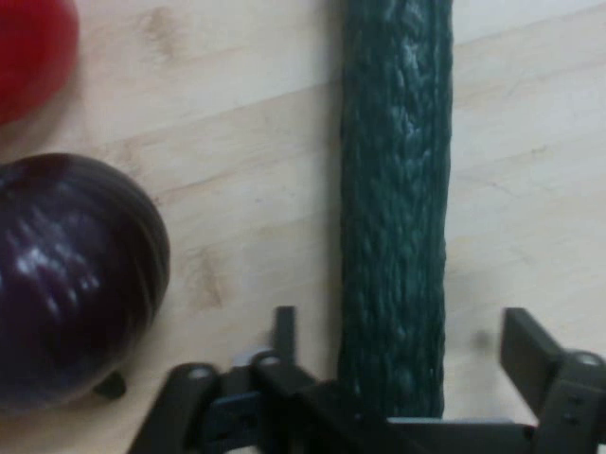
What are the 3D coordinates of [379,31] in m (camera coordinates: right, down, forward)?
(0.024, -0.063, 0.185)

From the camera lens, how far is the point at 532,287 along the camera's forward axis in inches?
8.43

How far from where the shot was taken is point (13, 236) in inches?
5.76

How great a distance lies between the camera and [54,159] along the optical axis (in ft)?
0.550

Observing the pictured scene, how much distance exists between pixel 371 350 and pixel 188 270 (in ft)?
0.251

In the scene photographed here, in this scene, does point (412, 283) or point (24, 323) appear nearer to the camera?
point (24, 323)

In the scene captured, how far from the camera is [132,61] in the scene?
224 mm

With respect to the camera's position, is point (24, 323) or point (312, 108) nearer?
point (24, 323)

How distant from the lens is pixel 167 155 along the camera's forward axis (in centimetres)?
21.9

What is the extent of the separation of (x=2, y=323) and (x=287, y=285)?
98 mm

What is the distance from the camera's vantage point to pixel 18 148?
219 mm

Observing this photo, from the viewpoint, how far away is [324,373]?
8.24 inches

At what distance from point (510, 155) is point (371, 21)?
77 millimetres

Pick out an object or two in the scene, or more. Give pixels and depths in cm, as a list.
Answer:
- long dark green cucumber (398, 189): 18.0 cm
- dark purple round vegetable (65, 284): 14.8 cm
- red bell pepper (28, 47): 18.5 cm

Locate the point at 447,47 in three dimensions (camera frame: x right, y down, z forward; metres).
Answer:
(0.047, -0.058, 0.188)

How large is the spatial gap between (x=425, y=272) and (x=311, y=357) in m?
0.057

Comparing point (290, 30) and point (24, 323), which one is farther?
point (290, 30)

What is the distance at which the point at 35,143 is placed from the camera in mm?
219
